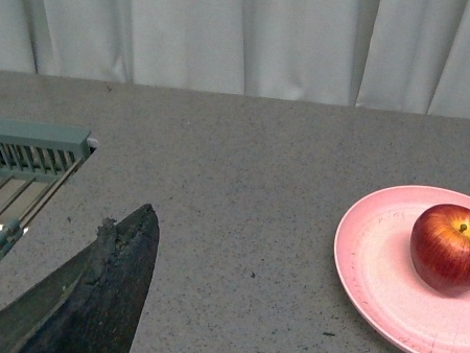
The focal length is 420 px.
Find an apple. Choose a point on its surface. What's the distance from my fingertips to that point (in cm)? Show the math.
Where the fingertips would meet: pixel (332, 219), depth ≈ 10.2 cm
Apple: pixel (453, 241), depth ≈ 38.0 cm
Forward = object depth − fingertip depth = 38.0 − 10.2 = 27.8 cm
Right of the fingertips ≈ 14.0 cm
Down from the fingertips ≈ 7.1 cm
Straight-line distance = √(forward² + right² + down²) = √(27.8² + 14.0² + 7.1²) = 31.9 cm
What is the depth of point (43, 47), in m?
0.780
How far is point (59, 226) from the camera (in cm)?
47.5
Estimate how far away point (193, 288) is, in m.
0.410
